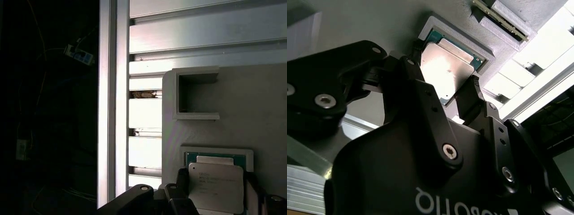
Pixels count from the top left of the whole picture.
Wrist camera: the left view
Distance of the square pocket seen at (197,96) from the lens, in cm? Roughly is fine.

About 15 cm from the camera.

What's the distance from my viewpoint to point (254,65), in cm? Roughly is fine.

Roughly 14 cm from the viewpoint.

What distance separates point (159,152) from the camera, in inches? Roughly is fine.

Close to 7 in.

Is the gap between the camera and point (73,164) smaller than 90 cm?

no

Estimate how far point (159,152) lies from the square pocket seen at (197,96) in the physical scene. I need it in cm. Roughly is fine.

About 6 cm.

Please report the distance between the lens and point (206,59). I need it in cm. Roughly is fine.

15 cm, roughly.

